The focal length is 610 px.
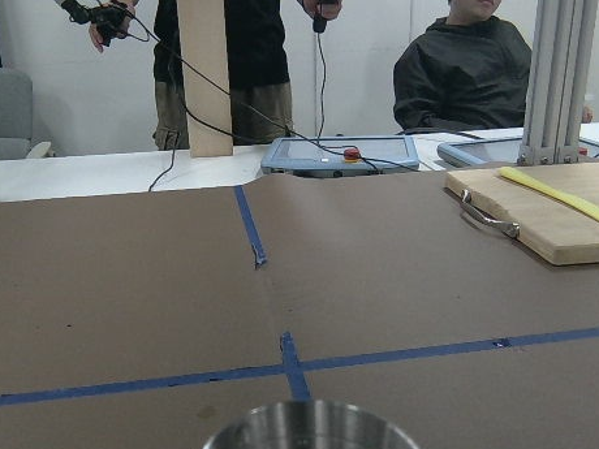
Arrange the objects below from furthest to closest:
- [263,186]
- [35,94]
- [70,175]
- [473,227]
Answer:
1. [35,94]
2. [70,175]
3. [263,186]
4. [473,227]

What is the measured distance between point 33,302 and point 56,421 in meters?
0.159

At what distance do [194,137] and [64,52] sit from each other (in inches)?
54.36

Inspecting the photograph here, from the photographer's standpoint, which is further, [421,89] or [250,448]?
[421,89]

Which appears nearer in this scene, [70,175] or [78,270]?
[78,270]

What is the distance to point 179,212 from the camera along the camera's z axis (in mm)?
648

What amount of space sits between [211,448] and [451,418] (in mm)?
220

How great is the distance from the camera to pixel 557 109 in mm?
747

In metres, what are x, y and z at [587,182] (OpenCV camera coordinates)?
(0.306, -0.044, 0.652)

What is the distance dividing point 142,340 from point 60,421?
0.086 metres

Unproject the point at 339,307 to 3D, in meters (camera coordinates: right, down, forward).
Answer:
(0.029, 0.060, 0.437)

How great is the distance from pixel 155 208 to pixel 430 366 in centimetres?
39.1

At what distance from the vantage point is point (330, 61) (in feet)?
8.624

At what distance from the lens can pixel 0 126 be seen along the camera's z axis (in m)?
2.171

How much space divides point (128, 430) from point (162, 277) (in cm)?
19.0

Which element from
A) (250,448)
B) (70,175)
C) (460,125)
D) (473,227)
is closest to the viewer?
(250,448)

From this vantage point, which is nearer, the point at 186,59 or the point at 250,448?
the point at 250,448

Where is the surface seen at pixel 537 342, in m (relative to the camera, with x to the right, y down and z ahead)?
(0.150, 0.075, 0.387)

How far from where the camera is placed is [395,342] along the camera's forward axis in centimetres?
39.2

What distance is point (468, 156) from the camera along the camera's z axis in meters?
1.145

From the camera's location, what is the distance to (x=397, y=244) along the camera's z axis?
550mm

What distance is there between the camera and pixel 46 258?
0.535 m

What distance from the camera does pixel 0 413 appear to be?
0.328 metres
